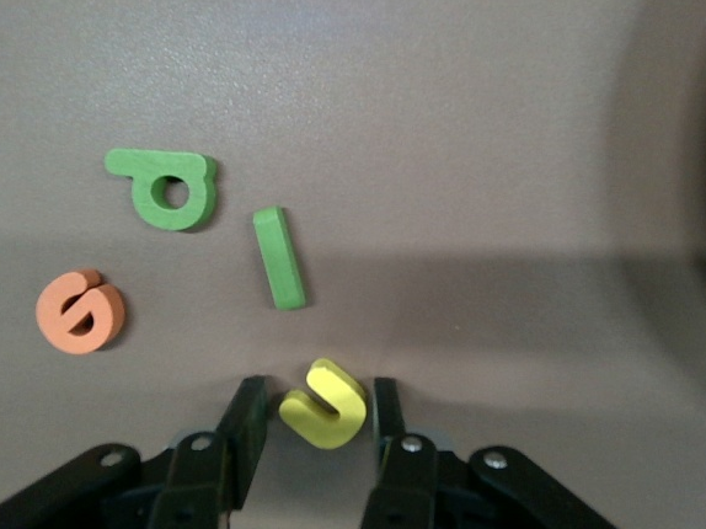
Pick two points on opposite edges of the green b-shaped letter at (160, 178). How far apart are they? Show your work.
Real size ≈ 2.3 cm
Edge pixels: (157, 226), (162, 151)
Size in pixels = √((162 − 157)² + (226 − 151)²) = 75 px
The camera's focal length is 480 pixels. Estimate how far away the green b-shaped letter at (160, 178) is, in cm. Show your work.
Distance = focal length × real size / size in pixels = 480 × 2.3 / 75 = 14.7 cm
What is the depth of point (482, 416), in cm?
15.4
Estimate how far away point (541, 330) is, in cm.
14.9
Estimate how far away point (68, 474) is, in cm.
10.5
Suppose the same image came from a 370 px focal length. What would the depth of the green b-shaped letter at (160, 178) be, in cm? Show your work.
Distance = focal length × real size / size in pixels = 370 × 2.3 / 75 = 11.3 cm
